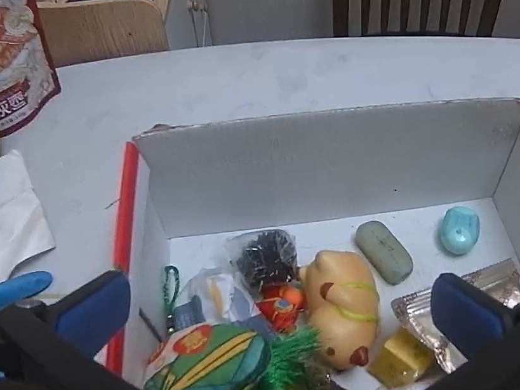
If the image were flipped vertically, which would be further left, the green bar or the green pouch? -> The green pouch
Does the left side of the frame lie nearer to the cluttered side cabinet seen at x=113, y=28 than the right side does? -> Yes
Which direction, left or right as seen in the image, should the green pouch be nudged to get it farther from the yellow pig toy? -> Left
If this photo were printed as a transparency, would the green bar appear on the left or right when viewed face-up? -> Right
Suppose someone insists the green bar is not farther from the camera than the green pouch. Are they wrong or right? -> Wrong
In a depth map from this camera where larger values mean farther, would the green bar have a smaller value than the green pouch? -> No
